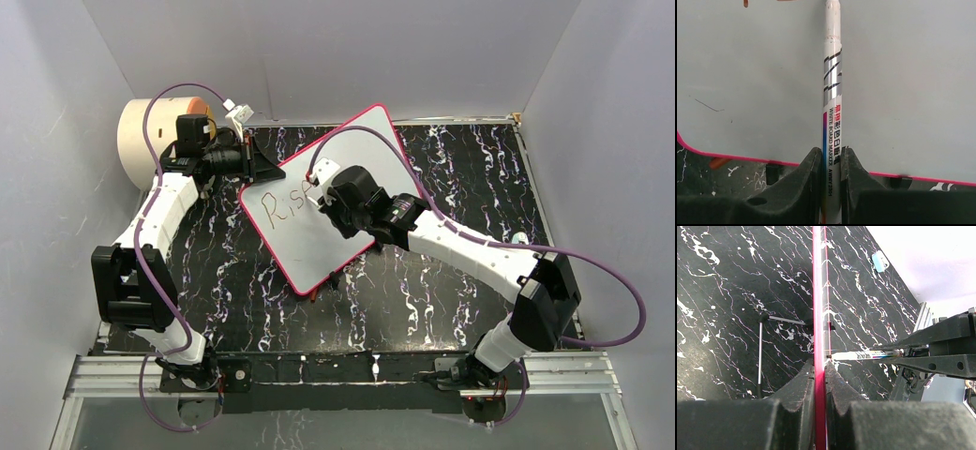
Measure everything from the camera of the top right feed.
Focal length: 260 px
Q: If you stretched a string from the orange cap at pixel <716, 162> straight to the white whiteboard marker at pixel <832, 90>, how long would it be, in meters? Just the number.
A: 0.230
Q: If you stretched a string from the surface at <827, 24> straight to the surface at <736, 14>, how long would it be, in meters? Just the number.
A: 0.060
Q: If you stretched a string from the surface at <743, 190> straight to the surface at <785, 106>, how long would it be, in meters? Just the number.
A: 0.152
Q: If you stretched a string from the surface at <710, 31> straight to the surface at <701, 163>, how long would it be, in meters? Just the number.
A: 0.194
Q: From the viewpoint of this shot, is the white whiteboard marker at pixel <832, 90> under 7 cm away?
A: No.
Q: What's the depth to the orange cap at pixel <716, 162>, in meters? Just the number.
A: 0.308
